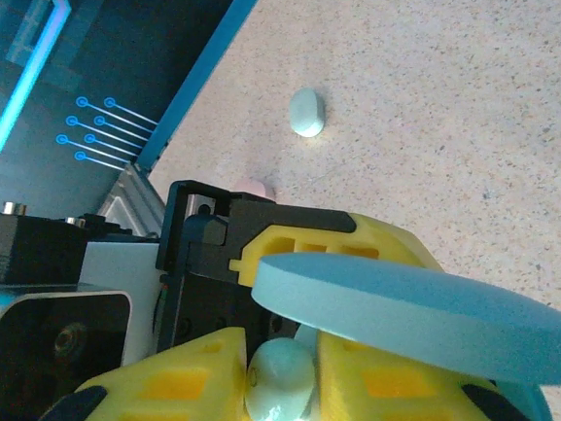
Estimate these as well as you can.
**Question:** Which one is closer up, pixel (405, 196) or pixel (147, 108)?
(a) pixel (405, 196) (b) pixel (147, 108)
**Answer:** (a) pixel (405, 196)

**Question:** Give me the range from the camera to pixel (228, 394).
(a) 6.6 cm (b) 3.6 cm
**Answer:** (a) 6.6 cm

**Question:** Need depth of pixel (37, 144) from the camera.
(a) 60.5 cm (b) 102.7 cm
**Answer:** (a) 60.5 cm

